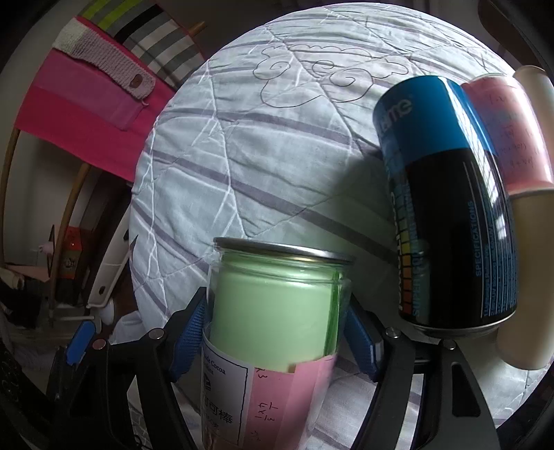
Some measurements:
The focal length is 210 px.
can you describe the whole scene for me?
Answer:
a round surface with a pale, striped quilted cover fills most of the view, and the gripper's dark jaws are on either side of a clear container with a metal rim, green at the top and pink below. on the right there's a blue and black cylinder next to some pink and cream containers. bright pink and striped fabric shows at the upper left, with some clutter below it.
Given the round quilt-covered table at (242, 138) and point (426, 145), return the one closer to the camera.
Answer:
point (426, 145)
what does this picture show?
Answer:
a gripper with two dark jaws is around a clear container with pale green and pink contents, above a round surface covered in pale quilted fabric with a few other containers on it.
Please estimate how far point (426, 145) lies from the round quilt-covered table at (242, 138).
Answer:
~5.5 in
